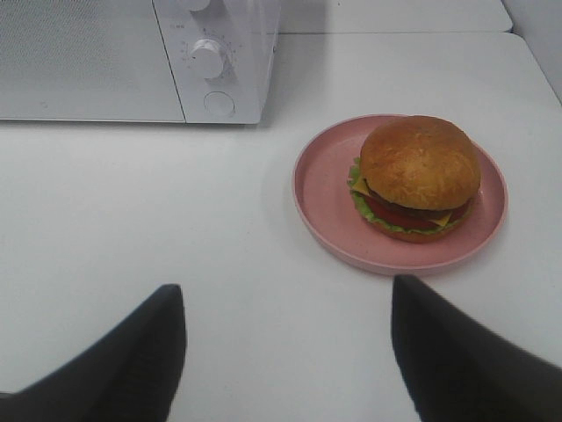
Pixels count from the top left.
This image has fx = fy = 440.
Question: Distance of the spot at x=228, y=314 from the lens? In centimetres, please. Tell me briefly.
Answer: The z-distance from the camera to the spot at x=228, y=314 is 38.4 centimeters.

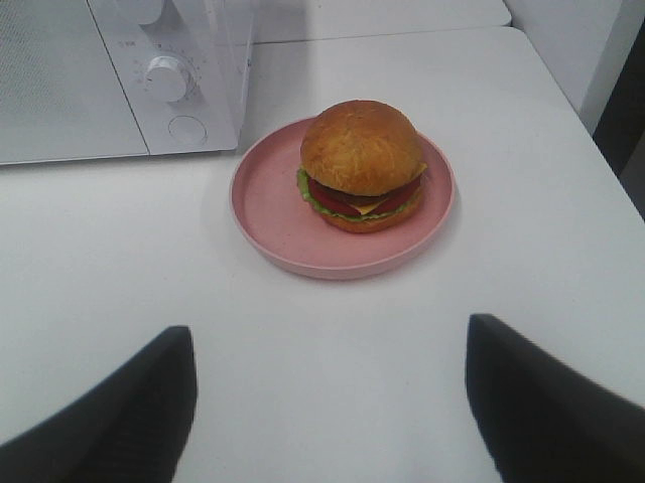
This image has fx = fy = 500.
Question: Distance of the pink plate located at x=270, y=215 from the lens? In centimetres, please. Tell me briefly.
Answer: The z-distance from the camera to the pink plate located at x=270, y=215 is 47.1 centimeters.

